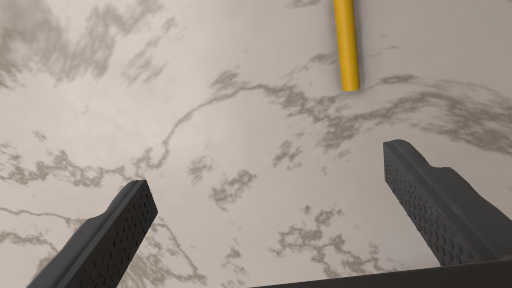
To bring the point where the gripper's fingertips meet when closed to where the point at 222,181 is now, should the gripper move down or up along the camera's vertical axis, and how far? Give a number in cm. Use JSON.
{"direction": "down", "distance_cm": 2.4}

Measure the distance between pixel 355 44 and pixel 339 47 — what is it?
0.044 ft

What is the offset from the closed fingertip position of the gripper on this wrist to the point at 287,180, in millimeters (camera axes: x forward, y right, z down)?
(189, 30, 22)

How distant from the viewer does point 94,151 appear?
0.339m

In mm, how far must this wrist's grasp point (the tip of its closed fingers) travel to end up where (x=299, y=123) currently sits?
173

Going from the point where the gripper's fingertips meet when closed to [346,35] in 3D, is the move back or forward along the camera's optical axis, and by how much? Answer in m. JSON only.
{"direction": "forward", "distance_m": 0.116}

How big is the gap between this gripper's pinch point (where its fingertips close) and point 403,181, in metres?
0.061

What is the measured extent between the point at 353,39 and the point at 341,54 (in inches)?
0.60

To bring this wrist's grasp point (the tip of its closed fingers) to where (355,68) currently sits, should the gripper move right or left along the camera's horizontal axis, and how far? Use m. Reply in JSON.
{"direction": "right", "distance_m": 0.083}

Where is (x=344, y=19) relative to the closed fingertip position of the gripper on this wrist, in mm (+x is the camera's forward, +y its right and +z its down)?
(111, 69, -119)

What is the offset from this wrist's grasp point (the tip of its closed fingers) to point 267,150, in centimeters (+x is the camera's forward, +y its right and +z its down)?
(17.7, 0.8, -1.0)

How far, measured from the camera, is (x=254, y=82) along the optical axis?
11.90 inches

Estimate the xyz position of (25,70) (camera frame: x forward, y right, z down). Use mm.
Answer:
(308, -223, -71)

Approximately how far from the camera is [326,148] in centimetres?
32.5

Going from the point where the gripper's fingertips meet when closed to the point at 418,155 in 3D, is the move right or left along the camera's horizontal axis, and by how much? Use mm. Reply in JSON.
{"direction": "right", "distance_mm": 60}

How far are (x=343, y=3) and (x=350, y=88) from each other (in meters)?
0.071

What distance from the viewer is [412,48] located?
0.932 feet

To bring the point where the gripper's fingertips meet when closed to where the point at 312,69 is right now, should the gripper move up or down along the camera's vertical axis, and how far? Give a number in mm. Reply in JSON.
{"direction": "up", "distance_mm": 86}

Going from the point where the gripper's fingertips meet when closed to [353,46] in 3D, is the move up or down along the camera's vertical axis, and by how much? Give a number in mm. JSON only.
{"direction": "up", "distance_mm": 100}

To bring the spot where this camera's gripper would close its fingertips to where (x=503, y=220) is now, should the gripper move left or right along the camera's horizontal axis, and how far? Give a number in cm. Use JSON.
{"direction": "right", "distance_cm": 6.1}
